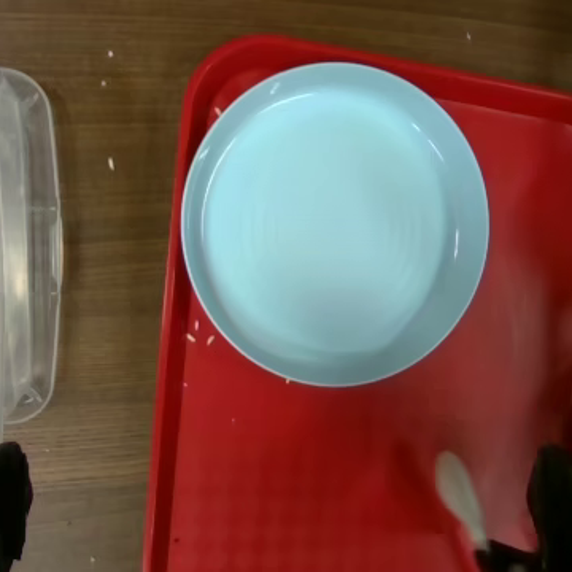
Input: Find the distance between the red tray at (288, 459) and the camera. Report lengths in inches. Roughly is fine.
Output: 13
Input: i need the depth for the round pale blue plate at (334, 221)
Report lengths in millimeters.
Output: 316
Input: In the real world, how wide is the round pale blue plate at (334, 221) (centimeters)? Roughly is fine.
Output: 19
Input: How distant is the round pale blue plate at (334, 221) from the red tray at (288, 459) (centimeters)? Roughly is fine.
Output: 15
